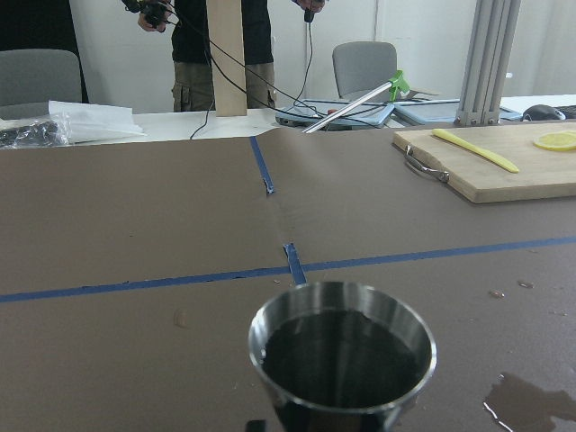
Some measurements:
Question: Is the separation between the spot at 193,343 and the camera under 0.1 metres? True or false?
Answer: False.

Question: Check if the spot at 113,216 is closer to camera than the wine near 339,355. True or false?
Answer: False.

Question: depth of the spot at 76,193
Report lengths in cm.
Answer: 49.1

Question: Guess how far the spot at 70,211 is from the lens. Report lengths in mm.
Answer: 449

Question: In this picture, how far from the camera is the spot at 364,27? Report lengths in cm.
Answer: 252.1

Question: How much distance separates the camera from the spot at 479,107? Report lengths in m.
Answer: 0.711

